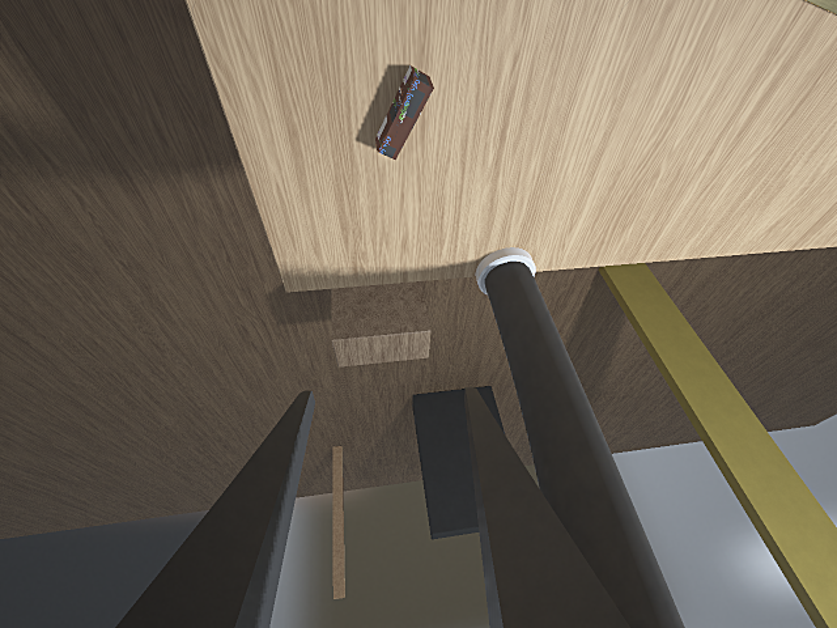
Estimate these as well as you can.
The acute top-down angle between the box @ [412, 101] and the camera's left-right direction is 60°.
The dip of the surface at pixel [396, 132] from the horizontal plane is 1°.
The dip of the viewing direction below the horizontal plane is 38°.
